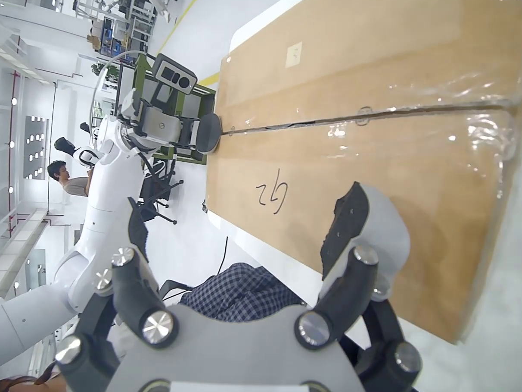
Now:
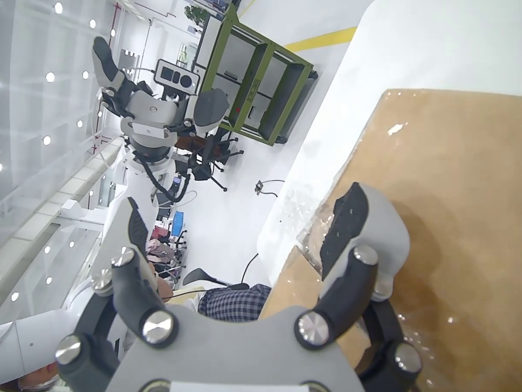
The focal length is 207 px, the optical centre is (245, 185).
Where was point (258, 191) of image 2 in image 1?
[205, 210]
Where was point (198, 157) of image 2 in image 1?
[138, 199]
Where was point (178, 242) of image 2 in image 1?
hidden
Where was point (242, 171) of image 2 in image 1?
[186, 199]
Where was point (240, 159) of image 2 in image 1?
[182, 189]
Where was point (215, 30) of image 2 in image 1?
[130, 78]
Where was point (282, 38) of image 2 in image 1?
hidden
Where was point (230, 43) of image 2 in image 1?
[147, 86]
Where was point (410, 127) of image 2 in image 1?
[230, 65]
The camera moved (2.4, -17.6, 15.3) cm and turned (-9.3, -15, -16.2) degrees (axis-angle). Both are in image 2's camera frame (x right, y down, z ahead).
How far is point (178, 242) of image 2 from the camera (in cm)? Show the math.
Match in image 1: hidden, so can't triangulate
Depth ~ 404.1 cm
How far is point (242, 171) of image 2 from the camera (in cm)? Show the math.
Match in image 1: (186, 199)
Lens distortion: small
With the camera's turn undone = (186, 199) rotated by (9.3, 15, 16.2) degrees = (244, 157)
Disparity in y = 157 - 171 = -14 px
Pixels from centre = 157 - 185 = -28 px
Depth = (focal length * move down - pixels from centre * move ahead) / disparity = (207 * (-17.6) - (-28) * 15.3) / (-14) = (-3643.2 - (-428.4)) / (-14) = -3214.8 / (-14) = 229.6 cm
